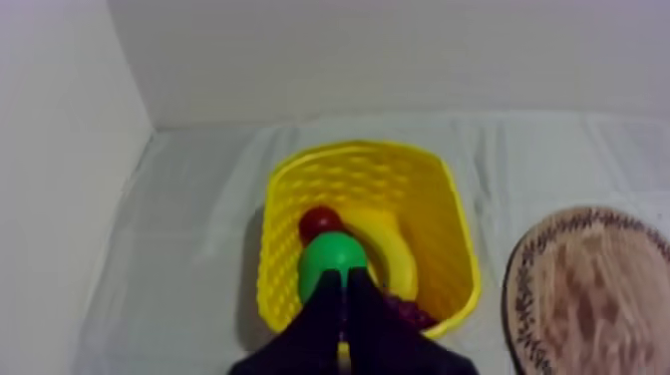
Estimate, in the real 3D scene, the distance from the small red fruit at 319,222 to the spot at 105,106. A rough figure will do.
around 384 millimetres
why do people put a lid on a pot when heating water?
it keeps the heat in so the water boils faster.
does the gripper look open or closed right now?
mostly closed
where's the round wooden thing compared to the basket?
it's next to the basket, on the right side.
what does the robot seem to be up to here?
it seems to be putting something into a container or taking something out of it.
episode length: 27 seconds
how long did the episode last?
27 seconds
